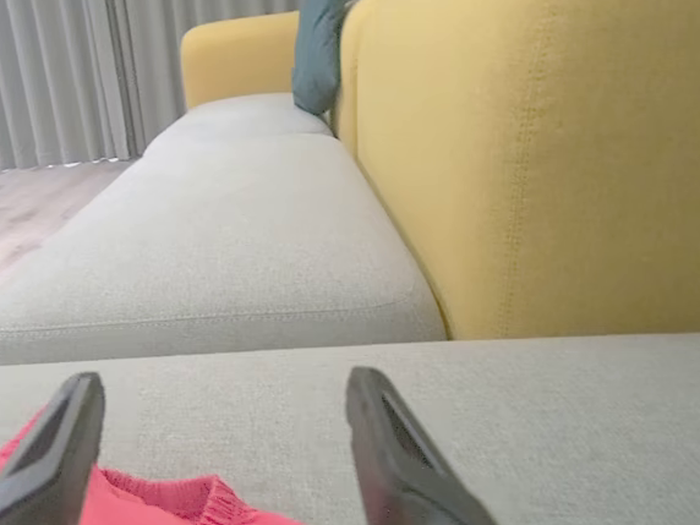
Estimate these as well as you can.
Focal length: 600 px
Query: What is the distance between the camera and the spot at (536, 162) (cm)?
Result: I'd estimate 56.7 centimeters.
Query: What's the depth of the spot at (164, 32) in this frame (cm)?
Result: Depth: 357.0 centimeters.
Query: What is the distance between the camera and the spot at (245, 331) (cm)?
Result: 63.2 centimeters or so.
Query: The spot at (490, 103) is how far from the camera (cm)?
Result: Estimated at 59.7 centimeters.
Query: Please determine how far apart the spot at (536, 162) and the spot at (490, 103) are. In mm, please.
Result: The distance is about 73 millimeters.
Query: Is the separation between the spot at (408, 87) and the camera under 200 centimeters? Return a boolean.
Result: true
